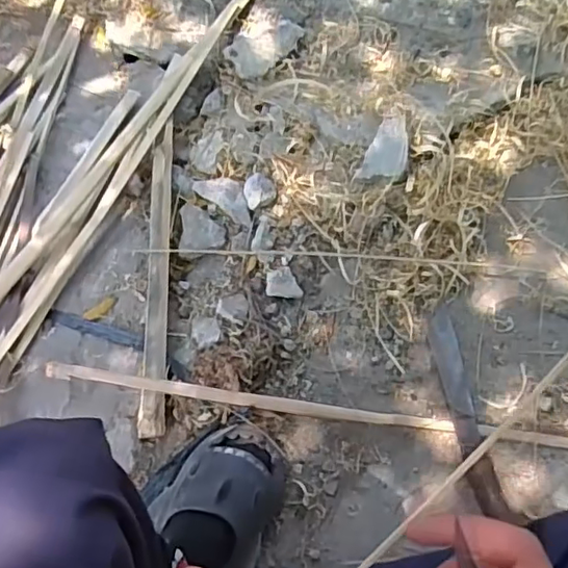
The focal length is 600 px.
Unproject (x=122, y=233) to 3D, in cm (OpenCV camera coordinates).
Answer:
(-28.3, -8.8, 104.5)

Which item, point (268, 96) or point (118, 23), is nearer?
point (268, 96)

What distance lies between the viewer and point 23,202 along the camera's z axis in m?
1.070

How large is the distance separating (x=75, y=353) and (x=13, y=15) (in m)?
0.864

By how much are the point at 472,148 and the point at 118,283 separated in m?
0.657

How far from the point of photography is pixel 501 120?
106.4 cm

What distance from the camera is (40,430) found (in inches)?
13.18

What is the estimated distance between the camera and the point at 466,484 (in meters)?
0.824

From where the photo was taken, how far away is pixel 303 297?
95.9 centimetres

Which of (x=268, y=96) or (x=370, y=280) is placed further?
(x=268, y=96)

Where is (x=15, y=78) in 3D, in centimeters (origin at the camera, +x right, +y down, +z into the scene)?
(-55.1, -42.1, 122.3)

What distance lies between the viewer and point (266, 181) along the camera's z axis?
1022 mm

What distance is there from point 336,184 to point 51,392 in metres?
0.569

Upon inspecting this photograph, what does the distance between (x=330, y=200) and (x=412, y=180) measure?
142 mm

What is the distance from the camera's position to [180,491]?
0.792 metres

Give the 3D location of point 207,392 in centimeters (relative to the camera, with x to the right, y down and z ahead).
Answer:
(-11.0, 15.6, 85.8)

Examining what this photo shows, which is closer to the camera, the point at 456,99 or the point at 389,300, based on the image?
the point at 389,300

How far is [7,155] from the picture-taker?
3.666 ft

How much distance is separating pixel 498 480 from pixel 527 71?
2.398 ft

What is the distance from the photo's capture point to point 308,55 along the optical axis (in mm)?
1127

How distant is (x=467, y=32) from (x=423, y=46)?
0.271 feet

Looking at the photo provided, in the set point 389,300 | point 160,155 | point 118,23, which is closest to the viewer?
point 389,300

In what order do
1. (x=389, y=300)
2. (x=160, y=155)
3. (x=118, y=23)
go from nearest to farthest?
(x=389, y=300), (x=160, y=155), (x=118, y=23)
